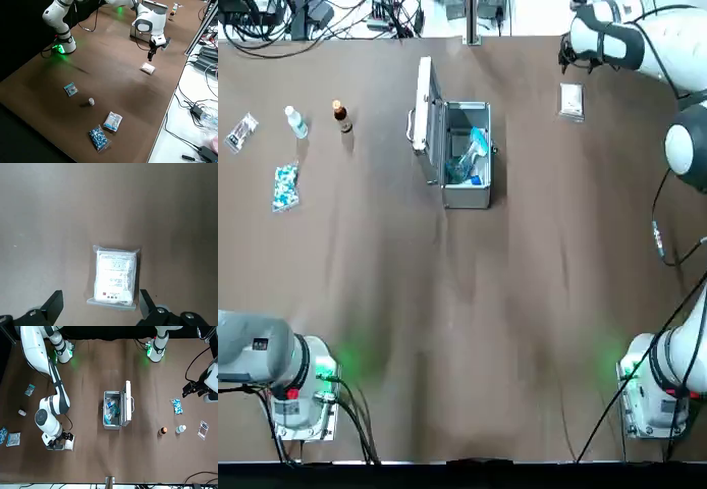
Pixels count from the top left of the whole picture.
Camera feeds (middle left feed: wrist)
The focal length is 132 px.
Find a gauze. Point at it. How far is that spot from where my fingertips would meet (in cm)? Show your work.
Where the fingertips would meet: pixel (102, 291), depth ≈ 15.6 cm
Gauze: pixel (115, 277), depth ≈ 25.6 cm
Ahead = object depth − fingertip depth = 25.6 − 15.6 = 10.0 cm
Right of the fingertips ≈ 2.1 cm
Down from the fingertips ≈ 0.7 cm
Distance = √(ahead² + right² + down²) = √(10.0² + 2.1² + 0.7²) = 10.2 cm
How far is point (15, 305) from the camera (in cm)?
27.6
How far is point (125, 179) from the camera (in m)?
0.270
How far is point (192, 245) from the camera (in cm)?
26.3
